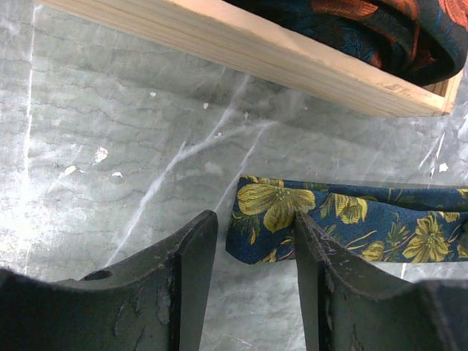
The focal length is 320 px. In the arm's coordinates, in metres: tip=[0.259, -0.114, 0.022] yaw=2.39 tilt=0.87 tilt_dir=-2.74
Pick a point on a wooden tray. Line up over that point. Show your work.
Wooden tray: pixel (204, 27)
Where the gripper would land: (254, 217)
Offset right in the image ≈ -0.029 m
Offset up in the image ≈ 0.071 m
Image right, in the arm's axes = (cos(yaw), sin(yaw)) = (cos(2.39), sin(2.39)) = (-0.731, 0.683)
Image up, in the arm's axes = (-sin(yaw), cos(yaw)) = (-0.683, -0.731)
Move = offset right × image right + offset up × image up = -0.029 × (-0.731, 0.683) + 0.071 × (-0.683, -0.731) = (-0.027, -0.072) m
New position = tip + move = (0.259, -0.114) + (-0.027, -0.072) = (0.232, -0.186) m
Distance to move = √((-0.027)² + (-0.072)²) = 0.077 m
Lined up before the move (within 0.02 m)? 0.077 ≥ 0.02, so no
